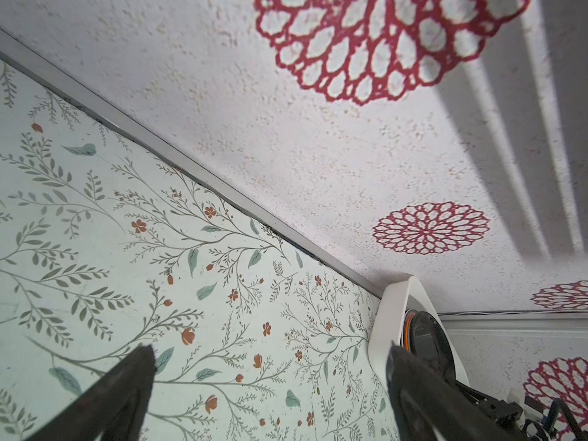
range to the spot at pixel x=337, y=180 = 37.2 centimetres.
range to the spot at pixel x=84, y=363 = 19.9 centimetres.
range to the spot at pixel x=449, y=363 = 59.8 centimetres.
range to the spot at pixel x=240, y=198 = 38.9 centimetres.
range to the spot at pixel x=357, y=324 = 51.7 centimetres.
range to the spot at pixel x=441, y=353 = 59.7 centimetres.
